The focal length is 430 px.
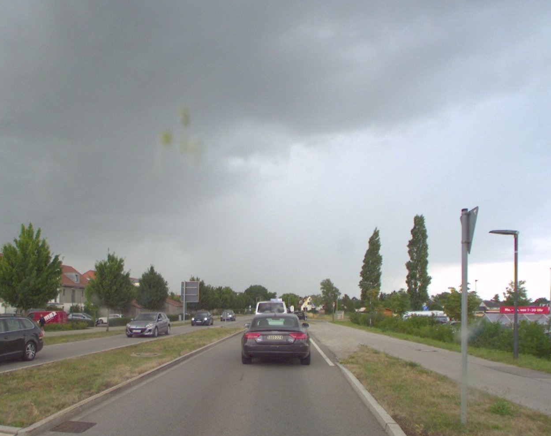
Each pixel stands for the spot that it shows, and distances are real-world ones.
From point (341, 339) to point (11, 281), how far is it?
60.6ft

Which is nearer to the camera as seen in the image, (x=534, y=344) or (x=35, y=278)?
(x=534, y=344)

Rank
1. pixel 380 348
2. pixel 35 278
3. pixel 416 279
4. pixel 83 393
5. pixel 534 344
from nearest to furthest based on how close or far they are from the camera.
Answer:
pixel 83 393 < pixel 380 348 < pixel 534 344 < pixel 35 278 < pixel 416 279

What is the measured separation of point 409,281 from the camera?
250 feet

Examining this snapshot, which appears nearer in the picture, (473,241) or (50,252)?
(473,241)

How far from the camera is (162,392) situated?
7.21 metres

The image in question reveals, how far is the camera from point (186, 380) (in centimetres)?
857

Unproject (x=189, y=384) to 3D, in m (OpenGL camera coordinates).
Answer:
(-1.73, -3.29, -8.17)

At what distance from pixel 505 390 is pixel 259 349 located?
4.95 meters

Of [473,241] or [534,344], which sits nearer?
[473,241]

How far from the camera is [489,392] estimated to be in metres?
7.88

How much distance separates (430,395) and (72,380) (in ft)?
21.6

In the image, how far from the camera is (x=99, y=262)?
35.4m

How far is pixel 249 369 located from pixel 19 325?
724 centimetres

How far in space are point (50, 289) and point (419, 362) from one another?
19928 millimetres

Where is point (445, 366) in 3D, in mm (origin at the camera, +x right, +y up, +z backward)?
(4330, -3906, -12086)

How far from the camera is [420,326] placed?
36.4 m

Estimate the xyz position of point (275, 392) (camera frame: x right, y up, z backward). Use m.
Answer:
(0.01, -3.06, -7.48)

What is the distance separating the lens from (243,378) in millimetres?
8892

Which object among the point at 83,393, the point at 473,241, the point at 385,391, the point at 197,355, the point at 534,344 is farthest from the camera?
the point at 534,344

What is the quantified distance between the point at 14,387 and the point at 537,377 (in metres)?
11.3

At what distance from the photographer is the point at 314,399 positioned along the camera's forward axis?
276 inches

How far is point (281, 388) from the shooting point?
793cm
